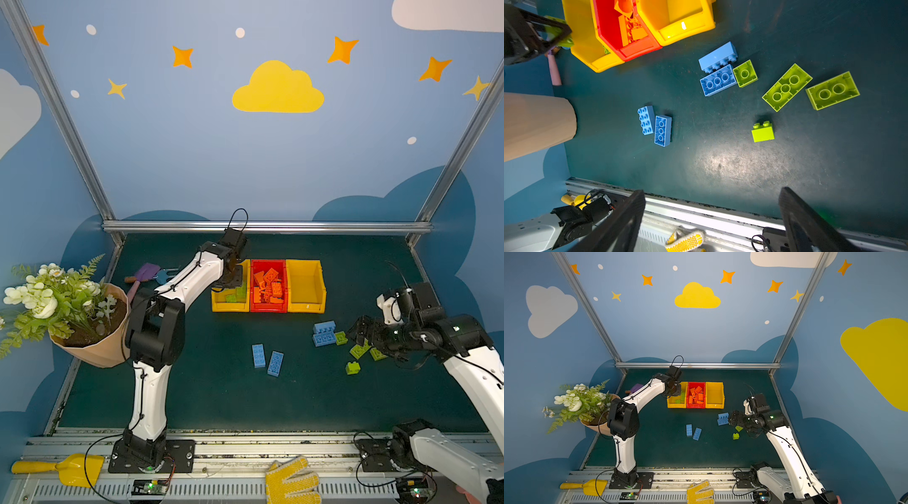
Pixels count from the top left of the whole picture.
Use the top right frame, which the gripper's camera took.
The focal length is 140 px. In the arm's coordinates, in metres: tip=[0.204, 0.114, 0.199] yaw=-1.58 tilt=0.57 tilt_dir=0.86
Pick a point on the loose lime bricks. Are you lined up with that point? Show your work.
Loose lime bricks: at (787, 87)
Going straight down, the gripper lands at: (750, 134)
Gap right in the image ≈ 0.055 m
Gap up in the image ≈ 0.078 m
Image right, in the arm's axes = (cos(yaw), sin(yaw)) = (cos(-1.58), sin(-1.58)) = (-0.009, -1.000)
Image up, in the arm's axes = (-sin(yaw), cos(yaw)) = (1.000, -0.009)
Move = gap right × image right + gap up × image up = 0.055 × (-0.009, -1.000) + 0.078 × (1.000, -0.009) = (0.078, -0.056) m
Goal = tip + move = (0.204, 0.114) + (0.078, -0.056) = (0.282, 0.058) m
Length of the move = √(0.078² + (-0.056)²) = 0.096 m
Lined up (within 0.02 m)? 0.096 ≥ 0.02, so no
